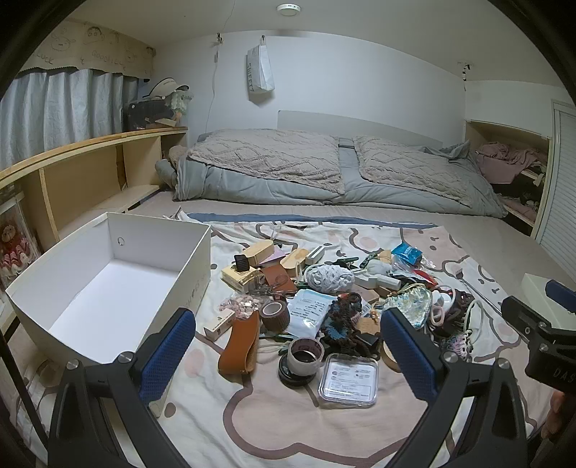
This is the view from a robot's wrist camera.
Please report the distance between the lens and the clutter at (324, 288).
Options: 36.9 centimeters | 68.3 centimeters
Answer:
36.9 centimeters
From the camera, how far is the open box at (108, 274)?
Options: 59.5 centimeters | 36.2 centimeters | 160.7 centimeters | 97.8 centimeters
Answer:
36.2 centimeters
How far off is the sheet at (288, 414) from whoever took this picture?
Options: 35.5 centimeters | 19.7 centimeters | 6.0 centimeters | 10.9 centimeters
Answer:
19.7 centimeters
Answer this for the image: pixel (187, 394) closer to the camera than pixel (216, 100)?
Options: No | Yes
Answer:
Yes
